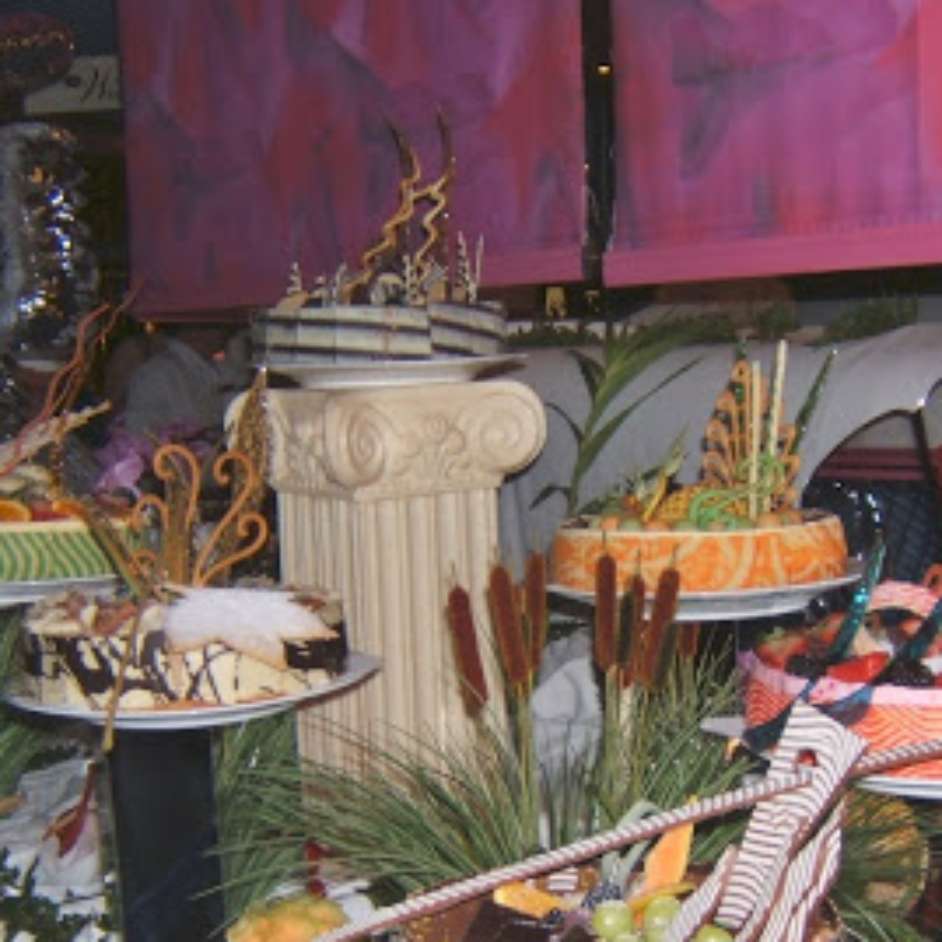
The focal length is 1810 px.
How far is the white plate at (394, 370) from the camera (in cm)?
174.7
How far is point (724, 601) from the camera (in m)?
1.666
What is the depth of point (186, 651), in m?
1.449
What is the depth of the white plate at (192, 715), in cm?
144.3
